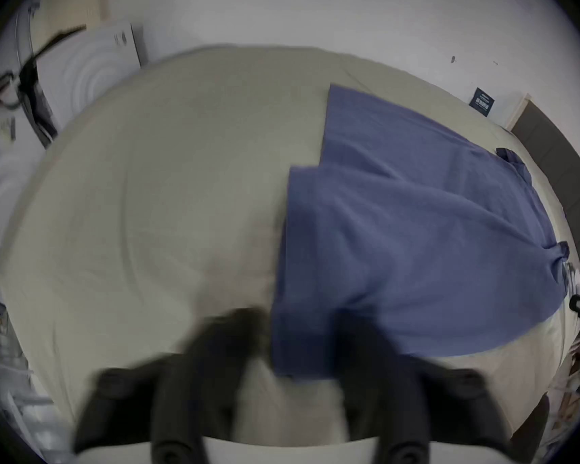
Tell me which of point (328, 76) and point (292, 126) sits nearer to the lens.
point (292, 126)
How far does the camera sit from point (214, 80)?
~14.7 inches
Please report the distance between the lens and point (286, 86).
~12.6 inches
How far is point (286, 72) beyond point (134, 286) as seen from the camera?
~10.0 inches
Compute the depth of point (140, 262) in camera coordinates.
~5.3 inches
